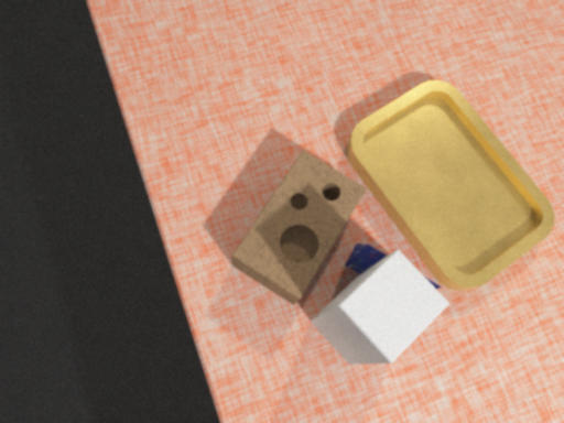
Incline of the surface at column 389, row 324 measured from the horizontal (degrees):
0
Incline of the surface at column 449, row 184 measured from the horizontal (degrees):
0
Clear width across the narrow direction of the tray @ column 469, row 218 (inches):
3
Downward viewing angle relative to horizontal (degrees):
73
